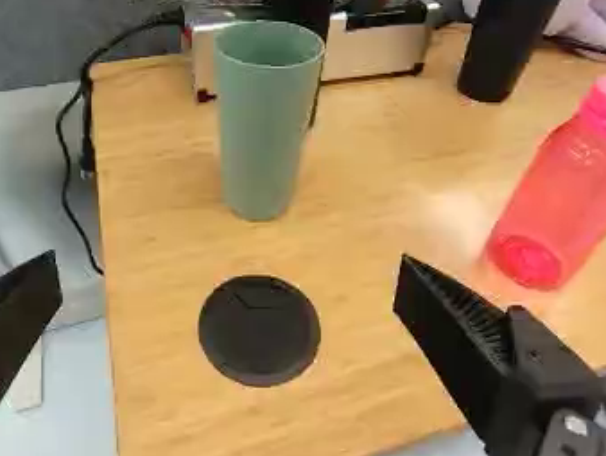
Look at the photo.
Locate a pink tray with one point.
I'd need a view that shows the pink tray, and this one doesn't.

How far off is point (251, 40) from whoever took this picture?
36.0cm

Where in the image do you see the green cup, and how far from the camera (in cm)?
(268, 126), 33.2cm

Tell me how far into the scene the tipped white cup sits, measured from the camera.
I can't answer that: there isn't a tipped white cup in the photo.

